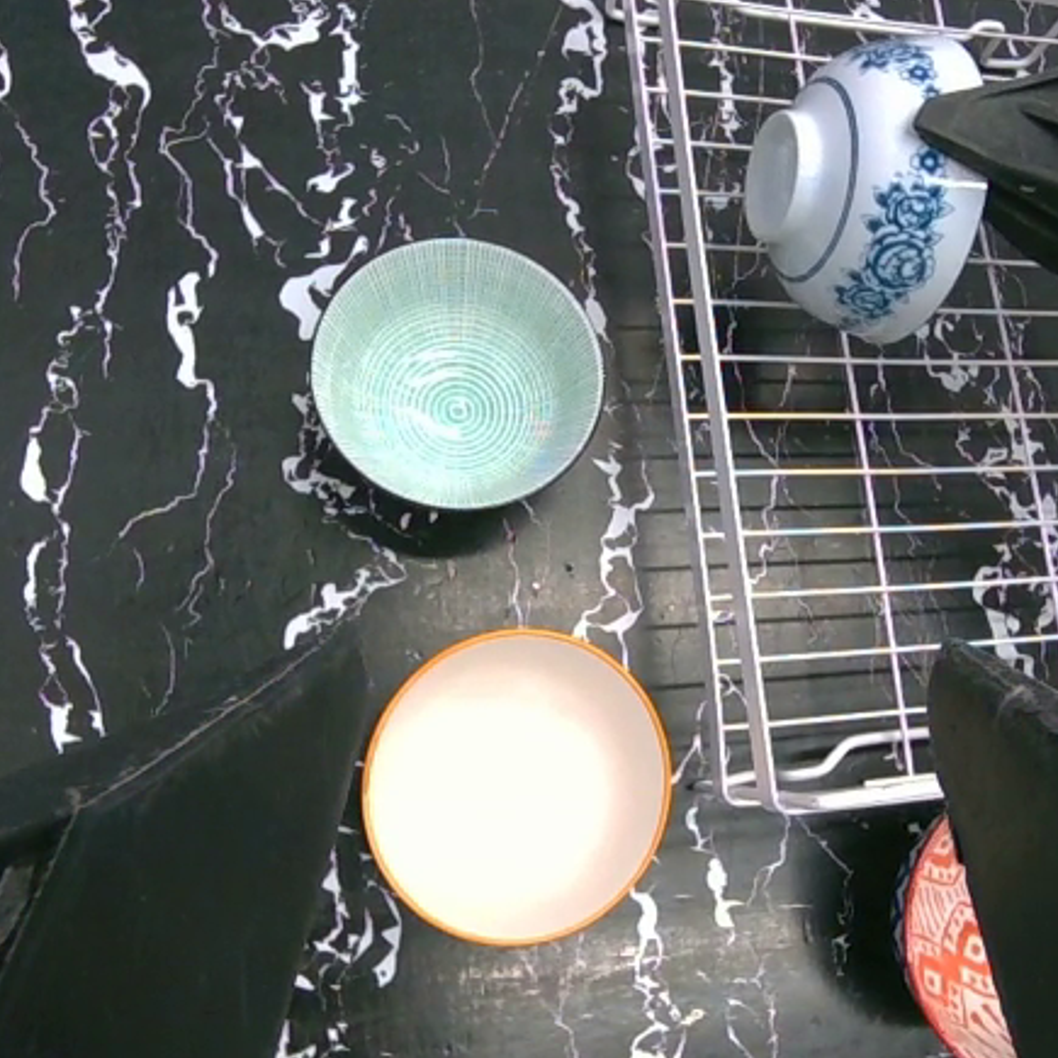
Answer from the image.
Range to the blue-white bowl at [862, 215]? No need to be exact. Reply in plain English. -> Approximately 33cm.
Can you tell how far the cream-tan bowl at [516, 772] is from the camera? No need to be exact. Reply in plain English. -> Its depth is about 38cm.
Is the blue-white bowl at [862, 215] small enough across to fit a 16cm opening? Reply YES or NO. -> YES
